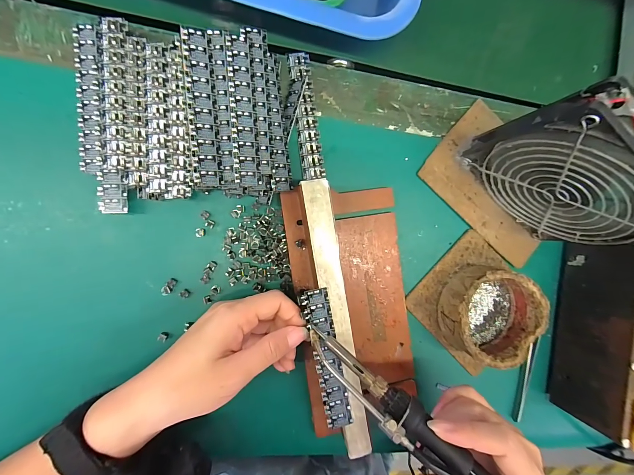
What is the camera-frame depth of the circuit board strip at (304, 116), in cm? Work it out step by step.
Edge pixels: (296, 52), (314, 179)
True size across the line of sight: about 11.0 cm
Apparent size = sqrt((314 - 296)^2 + (179 - 52)^2) = 128 px
Focal length: about 290 px
Distance from the camera = focal length * true size / apparent size = 290 * 11.0 / 128 = 24.9 cm
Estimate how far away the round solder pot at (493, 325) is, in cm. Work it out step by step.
Edge pixels: (436, 318), (549, 318)
True size across the line of sight: about 10.3 cm
Apparent size = 549 - 436 = 113 px
Distance from the camera = focal length * true size / apparent size = 290 * 10.3 / 113 = 26.4 cm
